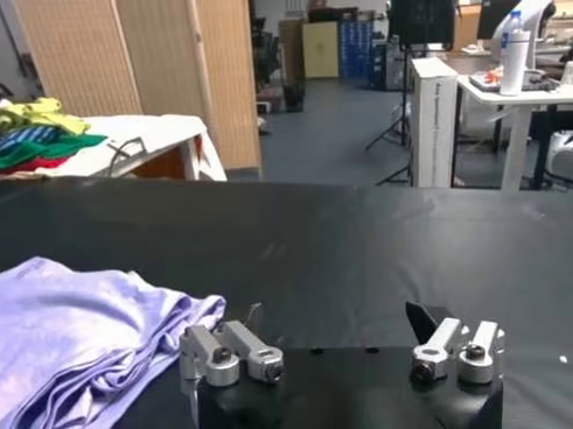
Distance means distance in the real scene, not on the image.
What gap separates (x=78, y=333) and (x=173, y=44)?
7.442 ft

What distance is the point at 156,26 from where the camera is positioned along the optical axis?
7.468ft

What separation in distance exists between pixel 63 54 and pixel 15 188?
1.836 m

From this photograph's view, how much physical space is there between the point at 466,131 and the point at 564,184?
4.046ft

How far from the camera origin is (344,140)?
3.753 meters

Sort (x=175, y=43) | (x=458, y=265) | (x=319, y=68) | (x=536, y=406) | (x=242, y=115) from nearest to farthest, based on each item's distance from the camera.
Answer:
(x=536, y=406) < (x=458, y=265) < (x=175, y=43) < (x=242, y=115) < (x=319, y=68)

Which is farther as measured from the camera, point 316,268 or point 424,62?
point 424,62

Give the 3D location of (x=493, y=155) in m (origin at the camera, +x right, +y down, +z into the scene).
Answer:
(1.678, -0.479, 2.992)

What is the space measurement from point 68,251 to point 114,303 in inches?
9.83

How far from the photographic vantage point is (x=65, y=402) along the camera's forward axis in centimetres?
29.6

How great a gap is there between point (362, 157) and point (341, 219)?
9.268 feet

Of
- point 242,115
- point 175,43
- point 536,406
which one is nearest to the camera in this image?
point 536,406

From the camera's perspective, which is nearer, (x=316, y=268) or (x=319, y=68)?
(x=316, y=268)

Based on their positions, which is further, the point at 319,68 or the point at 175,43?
the point at 319,68

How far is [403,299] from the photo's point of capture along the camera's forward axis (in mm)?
394

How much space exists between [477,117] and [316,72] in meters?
3.919

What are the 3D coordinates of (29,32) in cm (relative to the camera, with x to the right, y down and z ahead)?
(-140.4, -100.2, 223.2)

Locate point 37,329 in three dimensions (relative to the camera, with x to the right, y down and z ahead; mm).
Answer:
(-224, 104, 363)

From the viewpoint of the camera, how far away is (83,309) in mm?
380

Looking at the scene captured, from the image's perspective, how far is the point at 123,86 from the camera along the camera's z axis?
245.9cm

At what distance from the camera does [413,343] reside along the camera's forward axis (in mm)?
339

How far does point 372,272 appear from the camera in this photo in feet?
1.446

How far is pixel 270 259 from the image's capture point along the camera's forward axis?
49.2 centimetres
